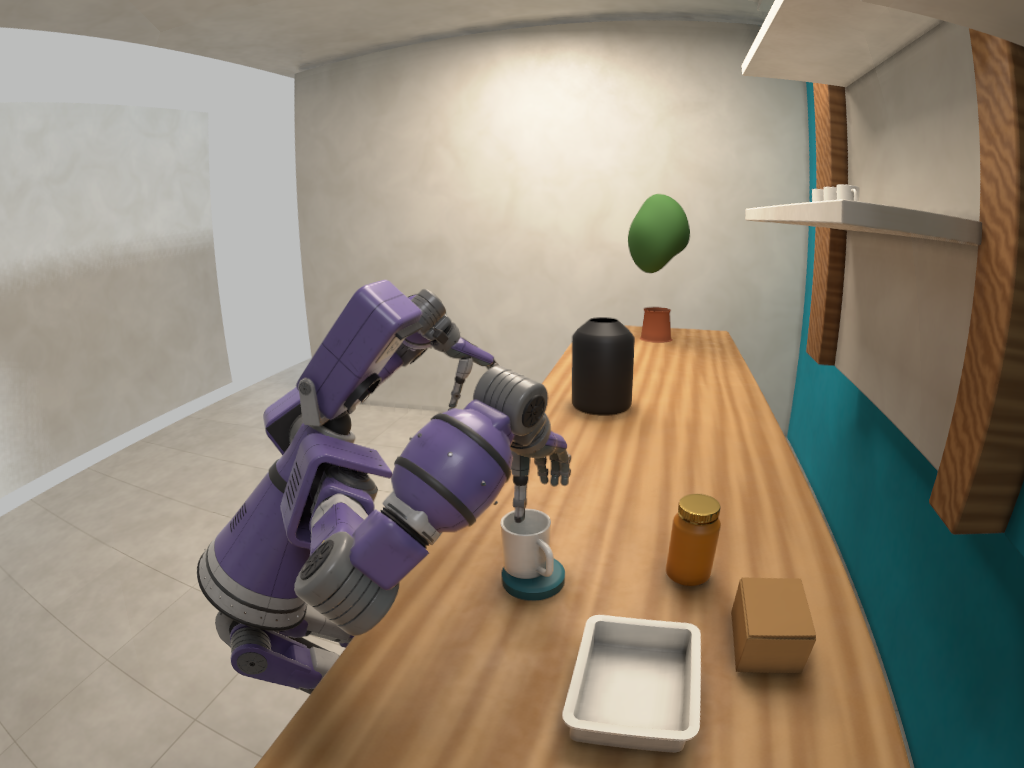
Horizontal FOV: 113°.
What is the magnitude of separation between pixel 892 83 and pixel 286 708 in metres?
3.007

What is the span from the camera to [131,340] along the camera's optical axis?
388.7 cm

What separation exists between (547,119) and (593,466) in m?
2.954

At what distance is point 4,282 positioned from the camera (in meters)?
2.550

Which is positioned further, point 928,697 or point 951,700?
point 928,697

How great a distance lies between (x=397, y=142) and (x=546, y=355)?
202.9 cm

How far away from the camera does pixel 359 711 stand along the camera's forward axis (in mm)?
561

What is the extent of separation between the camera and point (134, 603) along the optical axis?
1.874m

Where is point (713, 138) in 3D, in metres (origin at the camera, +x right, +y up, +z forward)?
(1.363, 1.661, 3.073)

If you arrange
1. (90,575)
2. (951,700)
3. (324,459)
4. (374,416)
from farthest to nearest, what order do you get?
(374,416)
(90,575)
(951,700)
(324,459)

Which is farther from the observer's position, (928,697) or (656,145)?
(656,145)

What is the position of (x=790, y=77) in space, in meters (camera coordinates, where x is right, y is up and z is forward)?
(1.140, 1.255, 1.661)

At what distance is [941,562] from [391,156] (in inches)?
164.08

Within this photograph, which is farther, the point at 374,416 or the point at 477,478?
the point at 374,416

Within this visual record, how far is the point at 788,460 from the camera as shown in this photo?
1188mm

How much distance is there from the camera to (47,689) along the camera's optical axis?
49.38 inches

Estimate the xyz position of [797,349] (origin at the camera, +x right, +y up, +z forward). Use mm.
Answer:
(2045, 247, 3340)

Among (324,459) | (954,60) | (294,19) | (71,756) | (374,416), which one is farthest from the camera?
(374,416)

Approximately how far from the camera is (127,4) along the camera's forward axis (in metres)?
1.779

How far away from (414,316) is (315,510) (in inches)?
14.45

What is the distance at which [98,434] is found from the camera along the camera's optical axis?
356.1cm

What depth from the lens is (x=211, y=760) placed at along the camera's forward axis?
1.201 metres

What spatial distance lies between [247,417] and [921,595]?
4.795 meters
